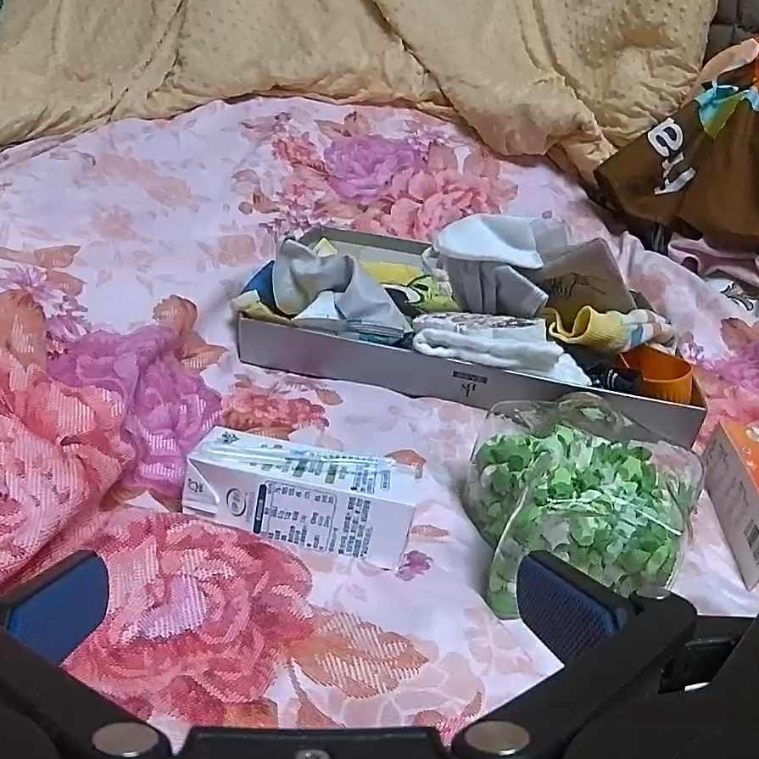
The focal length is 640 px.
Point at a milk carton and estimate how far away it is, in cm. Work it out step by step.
Location: (302, 503)
Endpoints: (186, 470), (412, 519)
Size in the image = sqrt((412 - 186)^2 + (519 - 470)^2) = 231 px
True size: about 10.9 cm
Depth = focal length * true size / size in the image = 640 * 10.9 / 231 = 30.2 cm
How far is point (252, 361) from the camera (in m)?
0.458
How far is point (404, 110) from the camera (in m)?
0.791
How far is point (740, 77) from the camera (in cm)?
63.6
